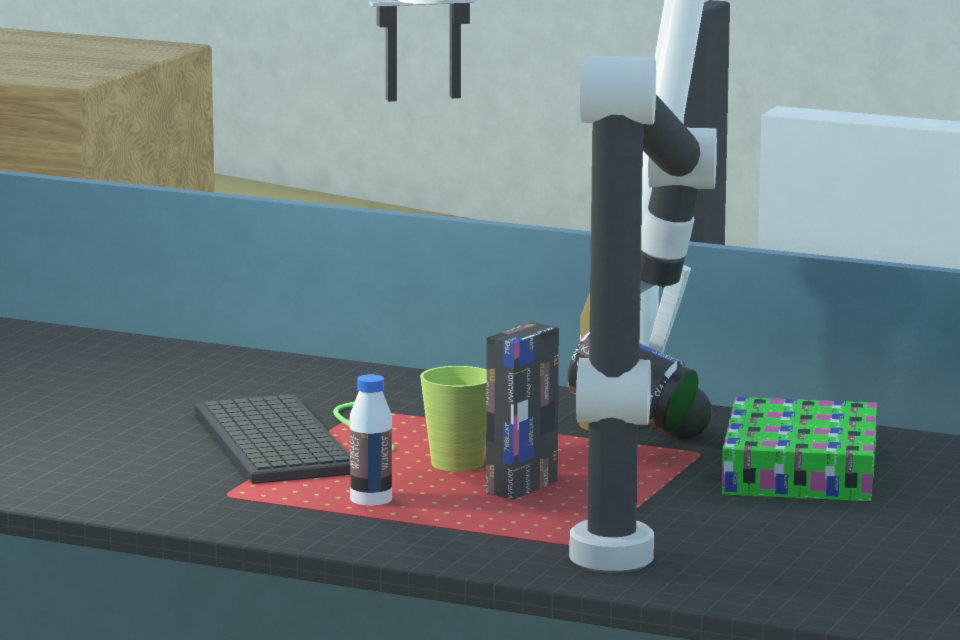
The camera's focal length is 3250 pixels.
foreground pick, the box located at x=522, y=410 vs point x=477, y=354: the box located at x=522, y=410
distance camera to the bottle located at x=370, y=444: 3.69m
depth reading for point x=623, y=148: 3.40m
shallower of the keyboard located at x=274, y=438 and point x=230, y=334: the keyboard located at x=274, y=438
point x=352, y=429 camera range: 3.70m
